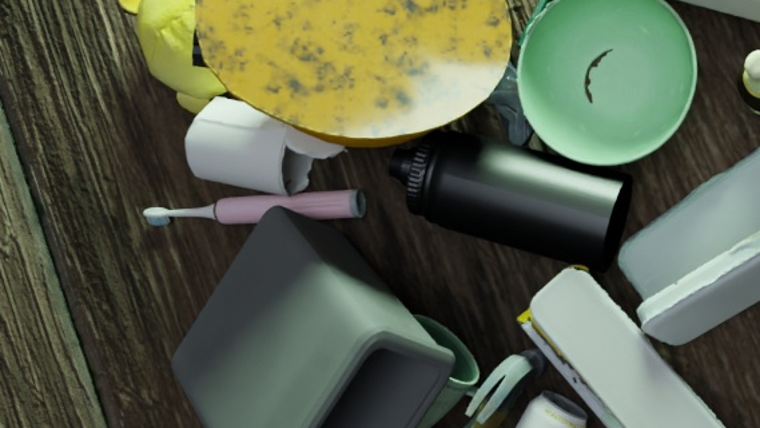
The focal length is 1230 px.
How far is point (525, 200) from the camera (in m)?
1.00
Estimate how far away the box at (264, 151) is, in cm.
110.3
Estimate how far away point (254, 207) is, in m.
1.13
